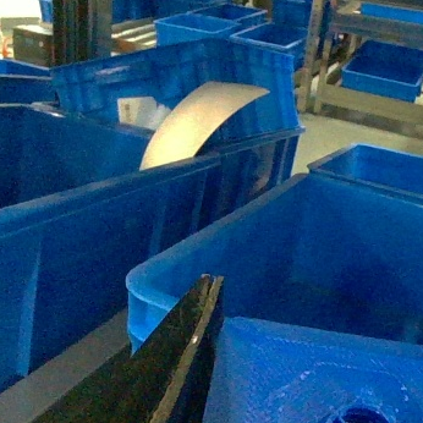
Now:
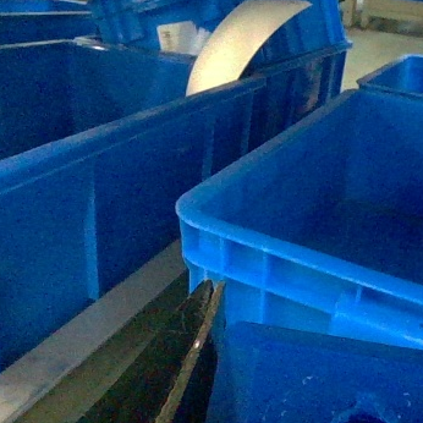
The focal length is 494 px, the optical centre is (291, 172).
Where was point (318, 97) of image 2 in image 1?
[270, 179]
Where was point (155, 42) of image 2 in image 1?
[114, 114]
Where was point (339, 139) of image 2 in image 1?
[288, 221]
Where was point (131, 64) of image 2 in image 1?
[87, 133]
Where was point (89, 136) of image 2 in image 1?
[42, 205]
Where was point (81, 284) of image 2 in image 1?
[11, 359]
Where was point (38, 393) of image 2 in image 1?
out of view
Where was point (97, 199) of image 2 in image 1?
[40, 269]
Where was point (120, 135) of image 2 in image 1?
[73, 205]
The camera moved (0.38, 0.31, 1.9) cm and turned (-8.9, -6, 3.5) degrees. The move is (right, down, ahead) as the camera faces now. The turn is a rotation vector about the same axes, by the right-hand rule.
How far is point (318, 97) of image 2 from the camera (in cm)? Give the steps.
In image 1: (270, 179)
Lens distortion: small
With the camera's turn undone = (270, 179) rotated by (8.9, 6, -3.5) degrees = (320, 101)
Parallax in y = 101 − 97 = 4 px, too small to triangulate
Depth ≈ 101.1 cm
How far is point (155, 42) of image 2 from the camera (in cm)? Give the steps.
In image 1: (114, 114)
Lens distortion: small
With the camera's turn undone = (114, 114) rotated by (8.9, 6, -3.5) degrees = (161, 47)
Parallax in x = 161 − 155 = 6 px, too small to triangulate
Depth ≈ 79.6 cm
